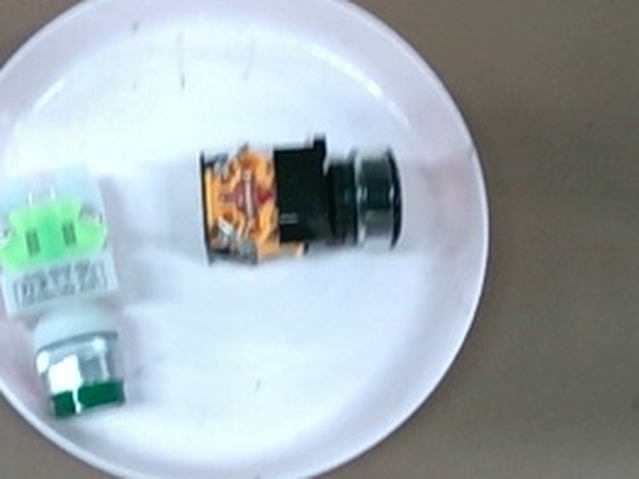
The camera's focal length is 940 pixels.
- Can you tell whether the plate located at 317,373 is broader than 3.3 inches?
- Yes
